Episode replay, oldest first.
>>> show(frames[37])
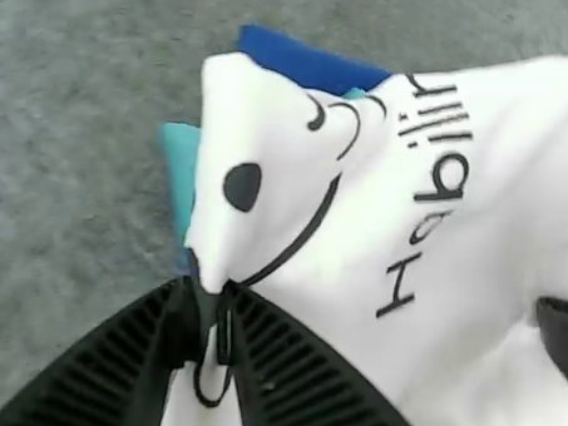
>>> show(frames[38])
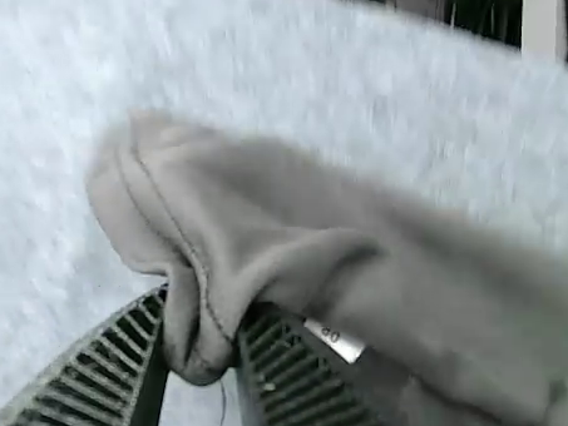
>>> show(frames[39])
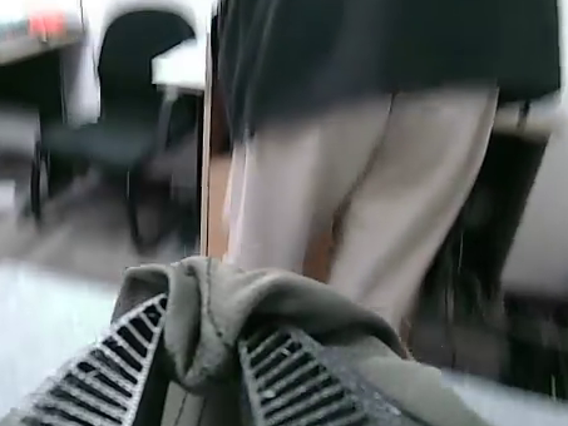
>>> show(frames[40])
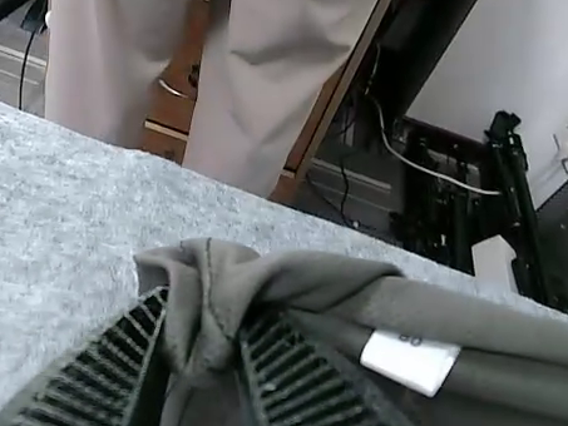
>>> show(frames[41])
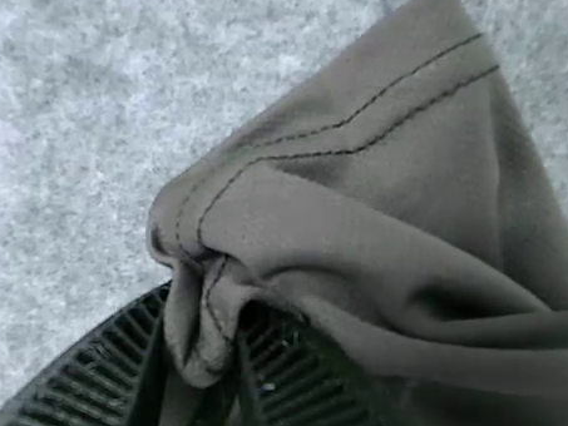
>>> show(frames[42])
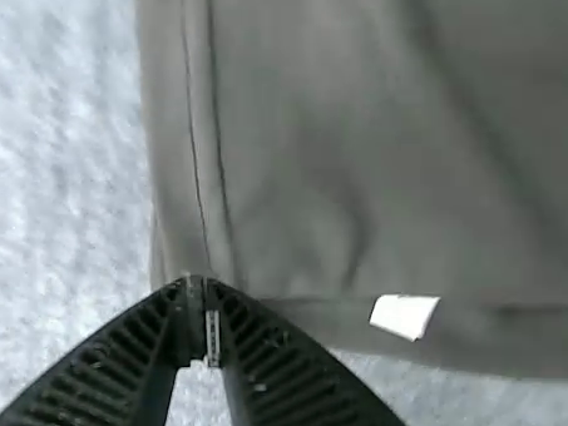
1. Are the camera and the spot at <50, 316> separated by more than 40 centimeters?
nope
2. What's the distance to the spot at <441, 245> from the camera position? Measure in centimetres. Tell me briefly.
The spot at <441, 245> sits 16.7 centimeters from the camera.
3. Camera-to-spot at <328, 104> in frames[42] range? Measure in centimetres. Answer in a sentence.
The camera depth at the spot at <328, 104> in frames[42] is 15.5 centimeters.
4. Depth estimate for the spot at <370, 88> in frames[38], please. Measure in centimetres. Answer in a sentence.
The z-distance from the camera to the spot at <370, 88> in frames[38] is 36.2 centimeters.
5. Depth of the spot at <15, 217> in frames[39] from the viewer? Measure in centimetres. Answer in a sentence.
The distance between the lens and the spot at <15, 217> in frames[39] is 192.8 centimeters.
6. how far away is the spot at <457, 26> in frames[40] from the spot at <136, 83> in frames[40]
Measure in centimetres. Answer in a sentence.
Taking depth into account, the spot at <136, 83> in frames[40] and the spot at <457, 26> in frames[40] are 75.8 centimeters apart.
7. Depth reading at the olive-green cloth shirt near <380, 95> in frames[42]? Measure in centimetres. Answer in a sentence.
Relative to the camera, the olive-green cloth shirt near <380, 95> in frames[42] sits at a depth of 15.5 centimeters.
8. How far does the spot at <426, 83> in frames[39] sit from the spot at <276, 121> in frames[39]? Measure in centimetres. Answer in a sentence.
The actual distance between the spot at <276, 121> in frames[39] and the spot at <426, 83> in frames[39] is close to 18.0 centimeters.
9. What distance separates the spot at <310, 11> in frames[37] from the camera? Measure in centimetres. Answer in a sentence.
In camera coordinates, the spot at <310, 11> in frames[37] has a depth of 32.0 centimeters.
